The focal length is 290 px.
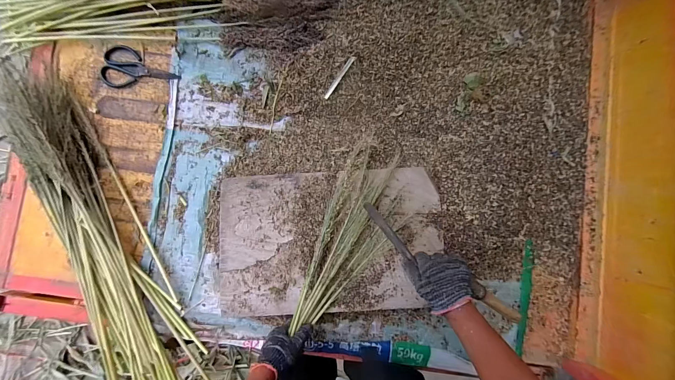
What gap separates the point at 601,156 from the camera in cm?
64.1

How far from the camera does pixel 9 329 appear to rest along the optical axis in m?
1.23

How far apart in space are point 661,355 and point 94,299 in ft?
3.72

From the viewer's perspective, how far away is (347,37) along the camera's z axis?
0.66 metres

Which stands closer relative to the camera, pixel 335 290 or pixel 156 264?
pixel 335 290

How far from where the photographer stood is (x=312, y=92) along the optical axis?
0.69 m

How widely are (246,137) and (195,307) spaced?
1.357 feet

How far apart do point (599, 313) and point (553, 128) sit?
0.41 m

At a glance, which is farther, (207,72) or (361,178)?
(207,72)

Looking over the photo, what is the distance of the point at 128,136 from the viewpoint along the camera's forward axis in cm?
71.9

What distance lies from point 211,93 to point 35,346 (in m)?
1.41

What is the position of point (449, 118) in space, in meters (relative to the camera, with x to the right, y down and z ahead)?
(0.259, -0.165, 0.668)

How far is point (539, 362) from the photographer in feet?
2.08

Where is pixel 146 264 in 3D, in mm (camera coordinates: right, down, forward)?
(-449, 175, 677)

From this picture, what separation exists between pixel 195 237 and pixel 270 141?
0.28m

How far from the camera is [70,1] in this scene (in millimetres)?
737

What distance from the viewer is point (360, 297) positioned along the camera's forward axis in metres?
0.61

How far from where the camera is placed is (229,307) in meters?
0.62

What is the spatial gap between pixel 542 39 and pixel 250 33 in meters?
0.71

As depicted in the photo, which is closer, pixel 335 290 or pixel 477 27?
pixel 335 290

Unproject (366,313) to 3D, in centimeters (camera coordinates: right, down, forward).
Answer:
(6.7, 28.0, 65.4)
